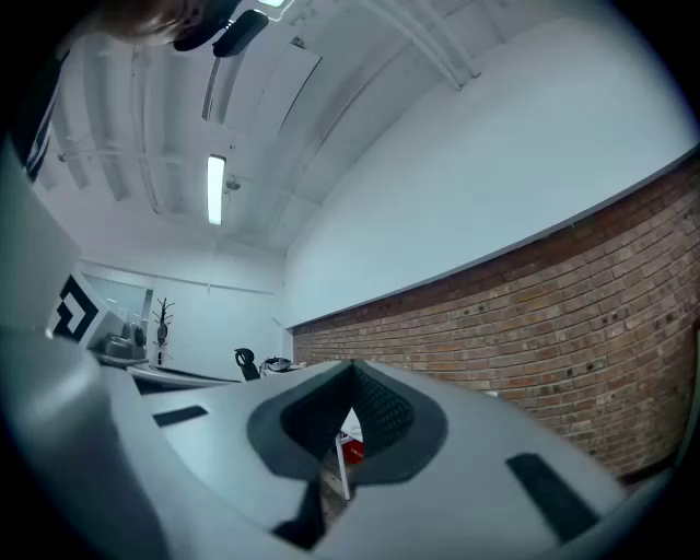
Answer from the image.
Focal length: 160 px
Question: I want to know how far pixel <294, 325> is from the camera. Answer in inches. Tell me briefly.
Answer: The distance from the camera to pixel <294, 325> is 100.2 in.

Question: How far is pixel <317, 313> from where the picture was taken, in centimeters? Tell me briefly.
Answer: Relative to the camera, pixel <317, 313> sits at a depth of 194.6 cm.

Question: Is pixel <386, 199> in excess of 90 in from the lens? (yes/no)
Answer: No.

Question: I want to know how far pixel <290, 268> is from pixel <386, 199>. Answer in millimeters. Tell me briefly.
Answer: In the real scene, pixel <290, 268> and pixel <386, 199> are separated by 2462 mm, point to point.

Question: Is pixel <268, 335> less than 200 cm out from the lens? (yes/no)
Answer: No.

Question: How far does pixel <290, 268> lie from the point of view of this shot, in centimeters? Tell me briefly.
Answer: From the viewpoint of this photo, pixel <290, 268> is 317.2 cm away.

